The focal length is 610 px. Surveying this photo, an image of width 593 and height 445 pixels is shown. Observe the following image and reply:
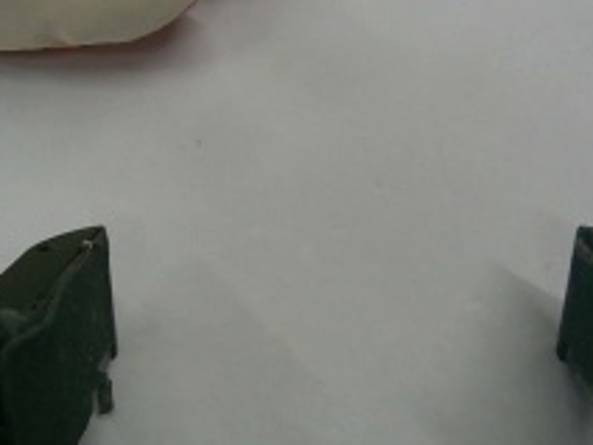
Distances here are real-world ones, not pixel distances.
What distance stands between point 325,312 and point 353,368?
12mm

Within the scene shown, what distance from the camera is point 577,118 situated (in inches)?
5.56

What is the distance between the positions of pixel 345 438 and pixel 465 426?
0.021 meters

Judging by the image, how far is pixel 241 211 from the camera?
0.413 ft

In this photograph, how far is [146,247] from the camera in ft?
0.397

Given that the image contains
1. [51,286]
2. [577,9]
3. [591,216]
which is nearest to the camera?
[51,286]

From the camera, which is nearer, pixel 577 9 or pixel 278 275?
pixel 278 275

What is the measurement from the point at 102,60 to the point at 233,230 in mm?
56

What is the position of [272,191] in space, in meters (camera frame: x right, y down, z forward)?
(-0.005, -0.006, 0.129)

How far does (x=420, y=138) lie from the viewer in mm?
137

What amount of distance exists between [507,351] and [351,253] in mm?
35

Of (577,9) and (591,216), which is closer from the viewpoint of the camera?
(591,216)

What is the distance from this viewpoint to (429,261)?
12.2 cm

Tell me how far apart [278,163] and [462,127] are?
0.043 meters

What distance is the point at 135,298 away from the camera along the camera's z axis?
11.4cm

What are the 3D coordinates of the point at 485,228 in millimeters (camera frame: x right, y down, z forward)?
(39, 1, 127)

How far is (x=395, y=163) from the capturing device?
133 millimetres

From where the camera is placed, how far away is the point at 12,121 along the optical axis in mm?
134

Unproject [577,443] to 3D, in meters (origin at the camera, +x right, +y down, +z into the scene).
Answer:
(0.047, 0.037, 0.102)

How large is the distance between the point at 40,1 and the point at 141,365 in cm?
8.2

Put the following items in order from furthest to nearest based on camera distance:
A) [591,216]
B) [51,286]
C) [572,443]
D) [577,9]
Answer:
[577,9] > [591,216] > [572,443] > [51,286]

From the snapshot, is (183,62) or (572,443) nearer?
(572,443)

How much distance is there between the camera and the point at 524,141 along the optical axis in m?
0.138
